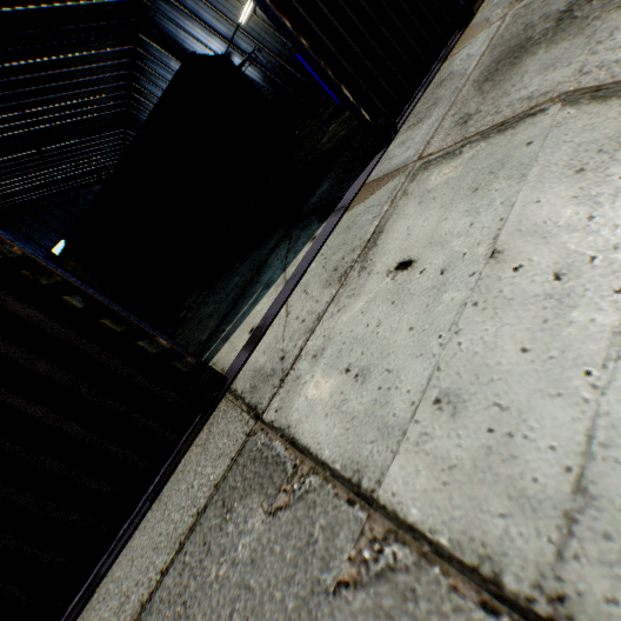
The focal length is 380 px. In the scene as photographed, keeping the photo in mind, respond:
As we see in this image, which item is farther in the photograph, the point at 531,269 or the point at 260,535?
the point at 260,535

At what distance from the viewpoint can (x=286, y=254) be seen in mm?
8313

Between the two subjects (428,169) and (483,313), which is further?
(428,169)

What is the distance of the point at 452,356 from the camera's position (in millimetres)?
3013

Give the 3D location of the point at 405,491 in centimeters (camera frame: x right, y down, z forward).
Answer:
(65, 123, 267)

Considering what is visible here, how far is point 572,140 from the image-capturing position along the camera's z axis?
354cm

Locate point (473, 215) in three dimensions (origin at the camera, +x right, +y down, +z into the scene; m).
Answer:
(1.72, -1.00, 3.89)

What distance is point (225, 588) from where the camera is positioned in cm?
338

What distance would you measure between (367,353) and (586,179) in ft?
8.22

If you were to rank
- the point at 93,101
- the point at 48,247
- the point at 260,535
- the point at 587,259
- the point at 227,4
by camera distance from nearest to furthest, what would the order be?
the point at 587,259 → the point at 260,535 → the point at 227,4 → the point at 93,101 → the point at 48,247

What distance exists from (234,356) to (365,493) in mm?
4318

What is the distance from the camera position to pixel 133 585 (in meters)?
4.59

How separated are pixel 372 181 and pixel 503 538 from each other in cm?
603

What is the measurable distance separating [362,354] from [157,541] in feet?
11.5

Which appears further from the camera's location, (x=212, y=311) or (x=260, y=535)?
(x=212, y=311)

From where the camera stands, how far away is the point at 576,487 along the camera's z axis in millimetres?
2177

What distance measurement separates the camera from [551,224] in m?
3.17

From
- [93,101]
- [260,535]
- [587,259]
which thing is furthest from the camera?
[93,101]

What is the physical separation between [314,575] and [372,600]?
485 mm

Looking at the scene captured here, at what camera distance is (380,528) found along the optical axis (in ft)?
8.63

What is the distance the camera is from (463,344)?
302cm

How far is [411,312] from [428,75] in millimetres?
7170

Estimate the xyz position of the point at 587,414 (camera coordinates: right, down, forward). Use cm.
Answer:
(169, 63, 233)
